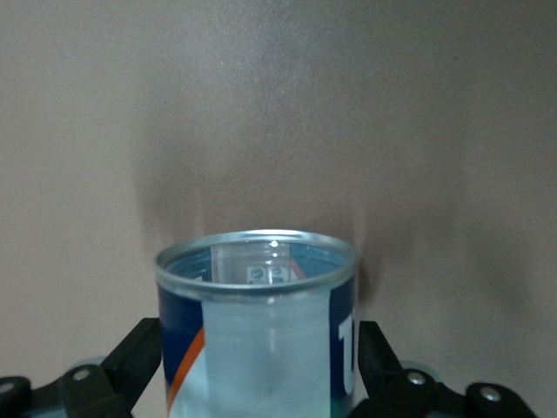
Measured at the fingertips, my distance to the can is 80 millimetres.
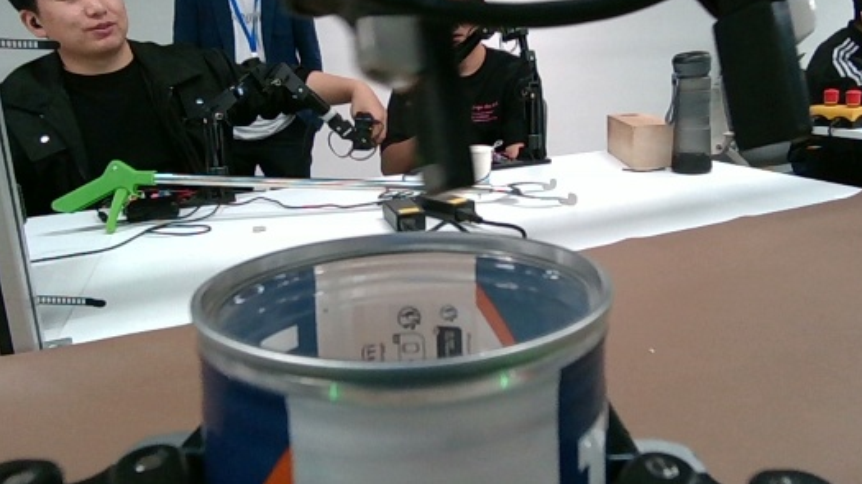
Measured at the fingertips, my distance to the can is 84 millimetres.
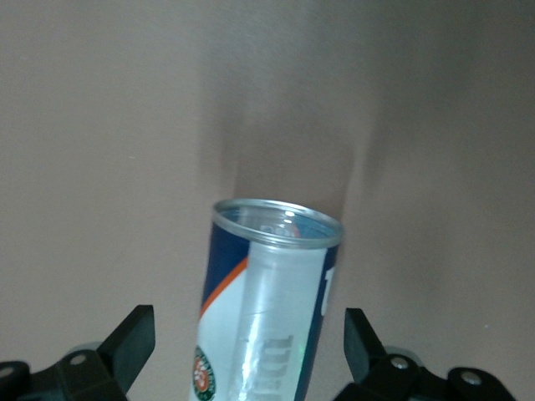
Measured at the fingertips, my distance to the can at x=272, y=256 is 42 millimetres.
